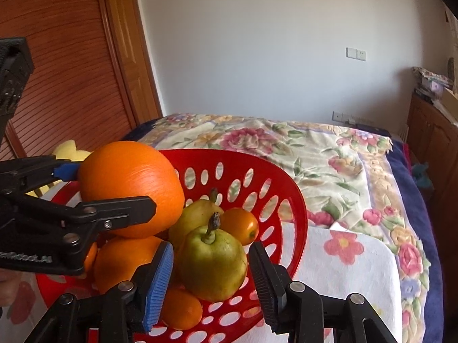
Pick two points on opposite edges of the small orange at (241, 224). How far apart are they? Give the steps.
Actual size ≈ 3.7 cm
Edge pixels: (224, 212), (257, 237)
Size in pixels = √((257 - 224)² + (237 - 212)²) = 41 px
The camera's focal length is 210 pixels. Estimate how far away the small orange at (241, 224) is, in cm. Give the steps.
Distance = focal length · actual size / size in pixels = 210 · 3.7 / 41 = 19.0 cm
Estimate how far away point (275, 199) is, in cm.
18.5
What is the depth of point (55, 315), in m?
0.050
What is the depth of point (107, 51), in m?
0.853
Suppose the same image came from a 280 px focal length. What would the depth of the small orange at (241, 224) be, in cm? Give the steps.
Distance = focal length · actual size / size in pixels = 280 · 3.7 / 41 = 25.3 cm
